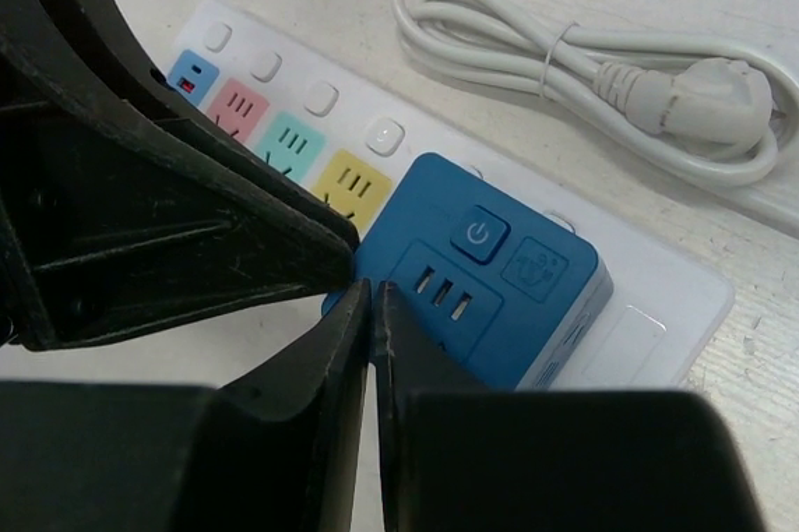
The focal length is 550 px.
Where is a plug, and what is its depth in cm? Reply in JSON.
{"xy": [718, 101], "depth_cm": 17.5}
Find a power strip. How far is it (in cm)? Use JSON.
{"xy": [308, 115], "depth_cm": 25.8}
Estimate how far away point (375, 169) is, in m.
0.236
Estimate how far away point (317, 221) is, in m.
0.163
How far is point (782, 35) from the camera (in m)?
0.213
